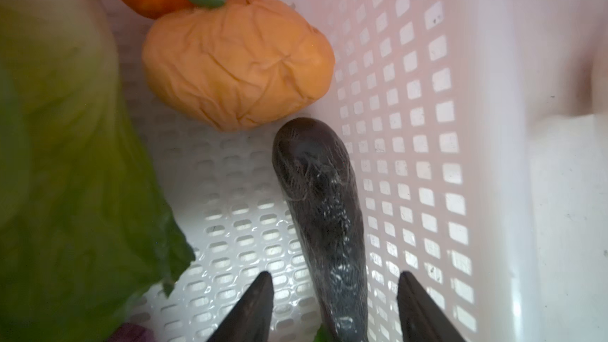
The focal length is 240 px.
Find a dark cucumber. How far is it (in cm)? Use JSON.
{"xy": [310, 158], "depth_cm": 11.6}
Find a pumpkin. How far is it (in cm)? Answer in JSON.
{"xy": [238, 63], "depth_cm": 9.0}
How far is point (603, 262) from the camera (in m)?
0.23
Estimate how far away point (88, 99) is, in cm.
7.5
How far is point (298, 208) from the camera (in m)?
0.12
